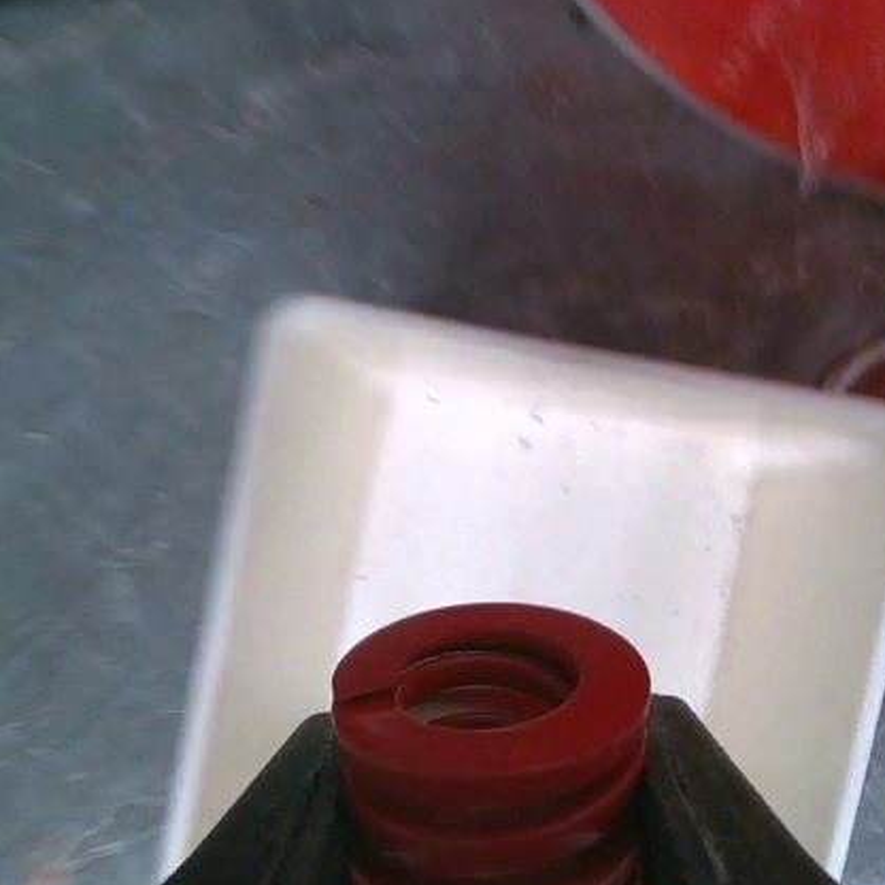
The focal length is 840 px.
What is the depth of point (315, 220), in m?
0.211
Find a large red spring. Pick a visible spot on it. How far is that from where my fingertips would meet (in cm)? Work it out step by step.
Where the fingertips would meet: pixel (469, 754), depth ≈ 9.6 cm
Large red spring: pixel (505, 683), depth ≈ 8.6 cm
Forward = object depth − fingertip depth = 8.6 − 9.6 = -1.0 cm
Right of the fingertips ≈ 0.4 cm
Down from the fingertips ≈ -1.1 cm
Total distance = √(forward² + right² + down²) = √((-1.0)² + 0.4² + (-1.1)²) = 1.5 cm
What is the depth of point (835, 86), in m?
0.157
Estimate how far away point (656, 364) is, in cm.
20.3
